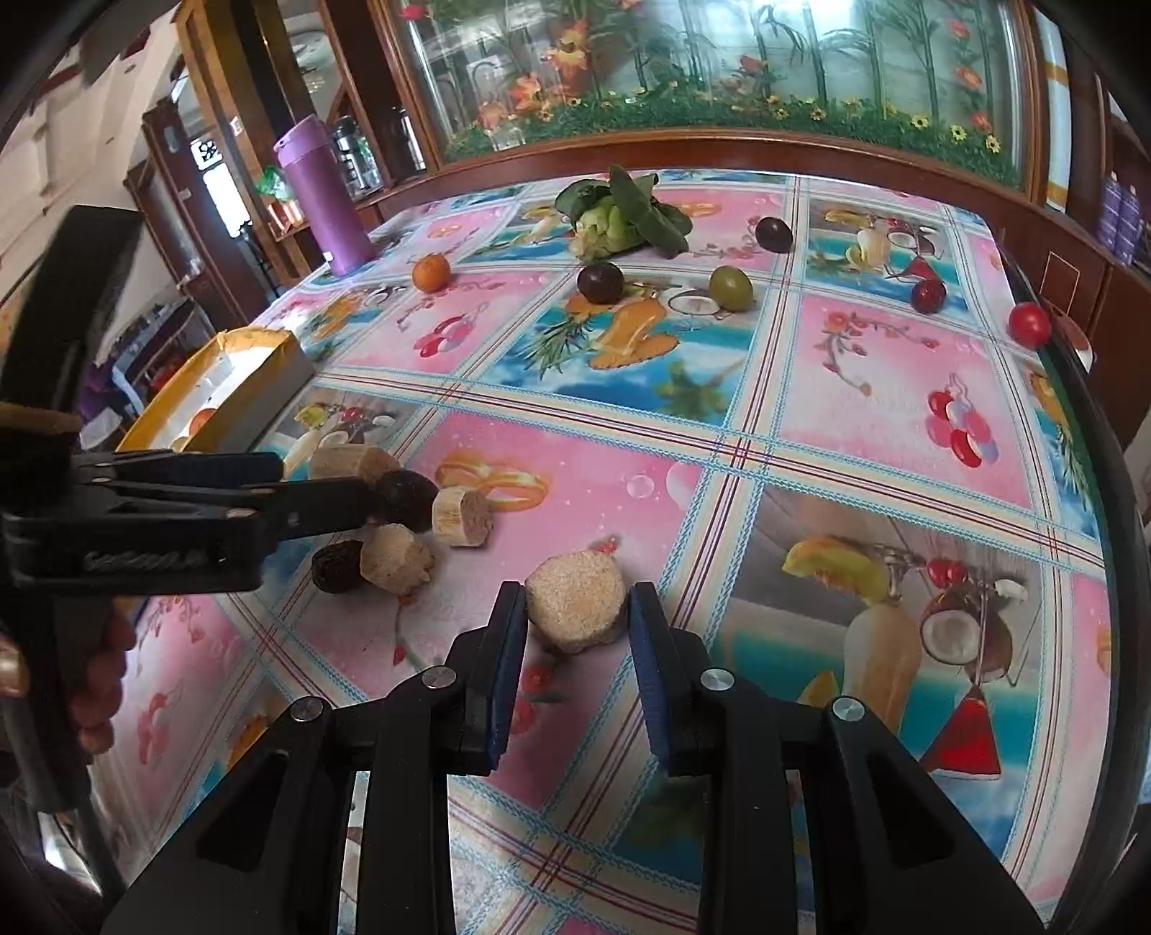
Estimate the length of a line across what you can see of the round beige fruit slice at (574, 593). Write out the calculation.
Actual span ≈ 2.7 cm
Edges: (559, 554), (595, 645)
Apparent span = √((595 - 559)² + (645 - 554)²) = 98 px
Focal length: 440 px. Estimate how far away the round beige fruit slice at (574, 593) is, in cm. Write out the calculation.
Depth = focal length × actual span / apparent span = 440 × 2.7 / 98 = 12.1 cm
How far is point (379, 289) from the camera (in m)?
0.37
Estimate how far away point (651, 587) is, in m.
0.12
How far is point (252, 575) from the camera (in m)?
0.09
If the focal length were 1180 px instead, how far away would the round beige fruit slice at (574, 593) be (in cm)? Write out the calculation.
Depth = focal length × actual span / apparent span = 1180 × 2.7 / 98 = 32.5 cm
